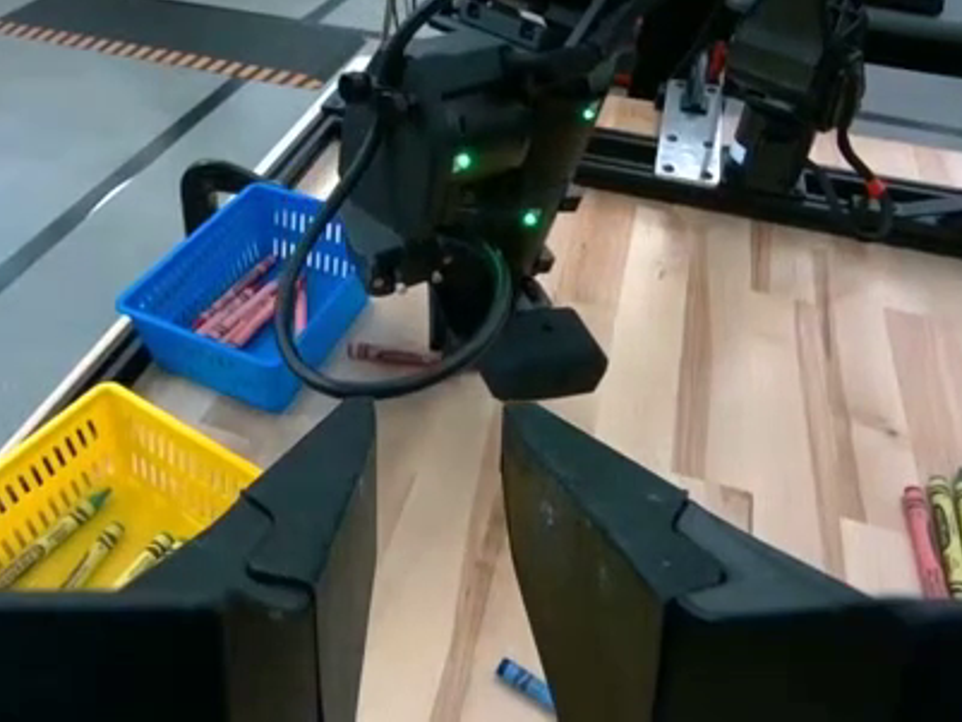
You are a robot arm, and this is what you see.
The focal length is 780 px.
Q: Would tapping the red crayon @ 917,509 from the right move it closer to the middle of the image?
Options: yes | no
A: yes
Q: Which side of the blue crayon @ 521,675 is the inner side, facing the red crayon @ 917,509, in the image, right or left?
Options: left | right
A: right
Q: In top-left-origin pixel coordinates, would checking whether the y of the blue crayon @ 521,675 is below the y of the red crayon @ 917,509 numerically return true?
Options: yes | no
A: no
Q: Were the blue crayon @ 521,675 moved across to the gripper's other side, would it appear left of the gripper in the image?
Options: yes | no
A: yes
